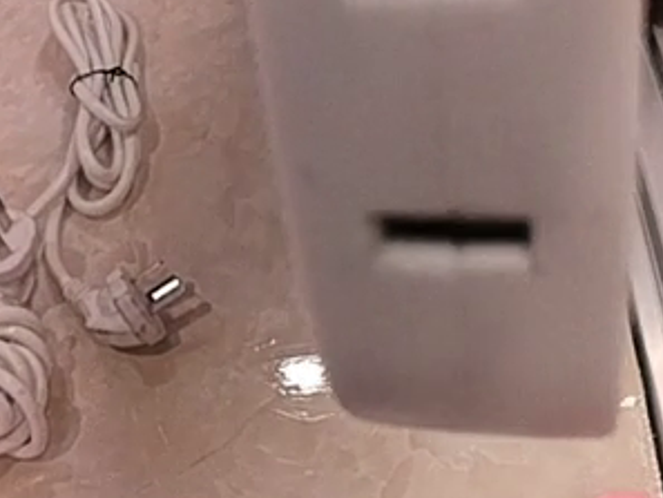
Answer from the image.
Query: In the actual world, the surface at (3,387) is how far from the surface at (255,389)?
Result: Roughly 10.2 centimetres.
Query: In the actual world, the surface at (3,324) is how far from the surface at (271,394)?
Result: Roughly 11.5 centimetres.
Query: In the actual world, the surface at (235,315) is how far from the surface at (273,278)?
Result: Roughly 2.4 centimetres.
